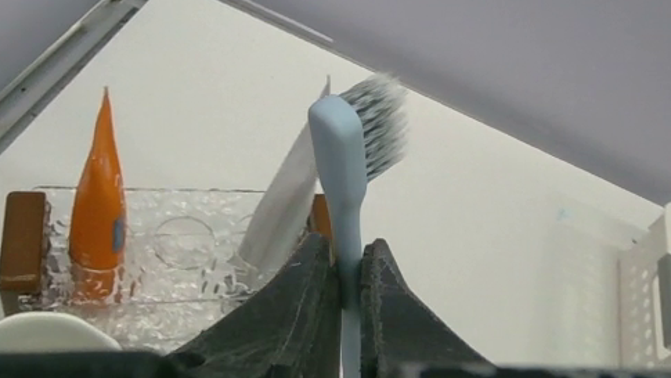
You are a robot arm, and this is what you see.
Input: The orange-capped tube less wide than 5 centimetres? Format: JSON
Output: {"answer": true}
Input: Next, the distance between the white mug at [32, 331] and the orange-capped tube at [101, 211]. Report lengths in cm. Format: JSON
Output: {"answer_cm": 6.5}
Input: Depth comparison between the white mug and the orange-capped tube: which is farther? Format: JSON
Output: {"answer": "orange-capped tube"}
